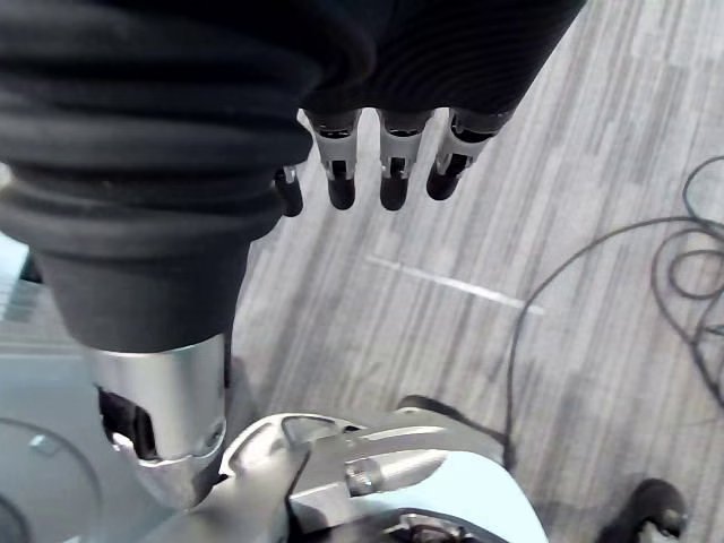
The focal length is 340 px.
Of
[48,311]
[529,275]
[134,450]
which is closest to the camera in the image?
[134,450]

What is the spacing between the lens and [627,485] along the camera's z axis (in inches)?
18.55

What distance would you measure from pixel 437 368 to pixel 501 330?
0.386ft

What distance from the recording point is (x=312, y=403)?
579mm

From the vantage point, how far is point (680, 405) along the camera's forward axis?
0.473 m

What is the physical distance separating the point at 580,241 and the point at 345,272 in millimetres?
383

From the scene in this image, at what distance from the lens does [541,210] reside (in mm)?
562

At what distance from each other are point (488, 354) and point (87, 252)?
56.3 cm

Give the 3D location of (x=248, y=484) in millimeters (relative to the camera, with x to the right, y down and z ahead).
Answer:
(-44, 84, 142)

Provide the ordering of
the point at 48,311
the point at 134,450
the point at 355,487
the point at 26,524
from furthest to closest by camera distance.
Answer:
1. the point at 48,311
2. the point at 26,524
3. the point at 355,487
4. the point at 134,450

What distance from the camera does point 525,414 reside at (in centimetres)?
51.4

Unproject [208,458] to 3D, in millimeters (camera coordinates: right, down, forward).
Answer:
(-37, 44, 86)

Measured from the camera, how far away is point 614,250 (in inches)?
20.75

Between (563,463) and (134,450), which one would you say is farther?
(563,463)

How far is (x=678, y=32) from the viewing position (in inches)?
22.12

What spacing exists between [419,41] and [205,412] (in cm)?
9.0

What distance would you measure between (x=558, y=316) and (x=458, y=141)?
1.619 ft

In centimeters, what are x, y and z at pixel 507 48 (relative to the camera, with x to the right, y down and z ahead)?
(3.1, -4.8, 6.9)

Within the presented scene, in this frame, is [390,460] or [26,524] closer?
[390,460]

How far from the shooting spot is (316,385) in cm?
58.4

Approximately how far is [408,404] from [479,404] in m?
0.107

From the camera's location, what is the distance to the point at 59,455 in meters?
0.339
